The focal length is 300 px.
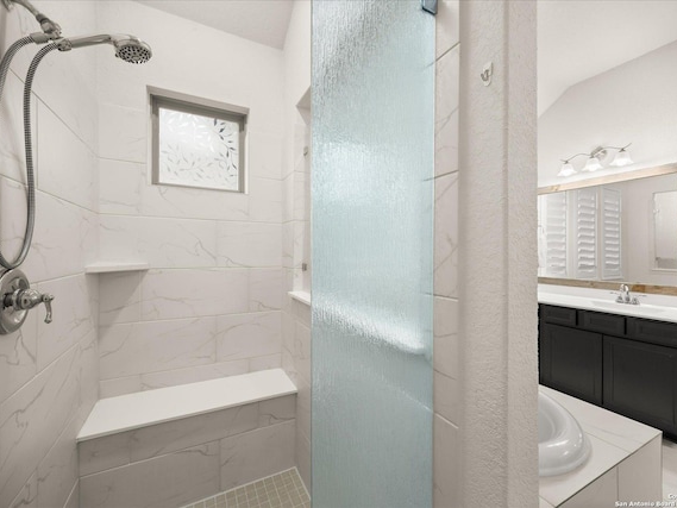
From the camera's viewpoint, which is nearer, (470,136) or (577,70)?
(470,136)

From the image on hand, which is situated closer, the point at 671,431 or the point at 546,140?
the point at 671,431

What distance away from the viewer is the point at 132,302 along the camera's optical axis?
1583mm

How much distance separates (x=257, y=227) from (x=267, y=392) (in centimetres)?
95

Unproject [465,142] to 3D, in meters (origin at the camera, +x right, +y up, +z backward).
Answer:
(0.26, 0.23, -0.62)

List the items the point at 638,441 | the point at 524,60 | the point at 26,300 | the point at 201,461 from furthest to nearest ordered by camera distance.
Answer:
the point at 201,461 > the point at 638,441 > the point at 26,300 > the point at 524,60

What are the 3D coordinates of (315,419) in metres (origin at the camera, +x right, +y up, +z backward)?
(-0.04, -0.31, -0.56)

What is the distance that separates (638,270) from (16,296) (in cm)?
334

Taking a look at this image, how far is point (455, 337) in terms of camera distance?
63cm

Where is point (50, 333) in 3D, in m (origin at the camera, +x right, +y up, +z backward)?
(-0.97, -0.27, -1.00)

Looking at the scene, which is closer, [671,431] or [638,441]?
[638,441]

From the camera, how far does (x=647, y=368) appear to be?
1801 mm

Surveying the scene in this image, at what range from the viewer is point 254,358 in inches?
72.9

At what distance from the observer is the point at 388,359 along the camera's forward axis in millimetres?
643

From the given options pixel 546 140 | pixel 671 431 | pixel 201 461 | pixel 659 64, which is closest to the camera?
pixel 201 461

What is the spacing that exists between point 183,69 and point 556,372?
3242 mm

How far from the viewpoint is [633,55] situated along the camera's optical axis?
7.02 ft

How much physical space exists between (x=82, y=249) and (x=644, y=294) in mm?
3453

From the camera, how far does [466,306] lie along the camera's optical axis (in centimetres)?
62

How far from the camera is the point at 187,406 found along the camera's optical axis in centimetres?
148

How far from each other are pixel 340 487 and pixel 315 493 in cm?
6

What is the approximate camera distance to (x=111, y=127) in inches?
60.2

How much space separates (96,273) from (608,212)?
3460mm
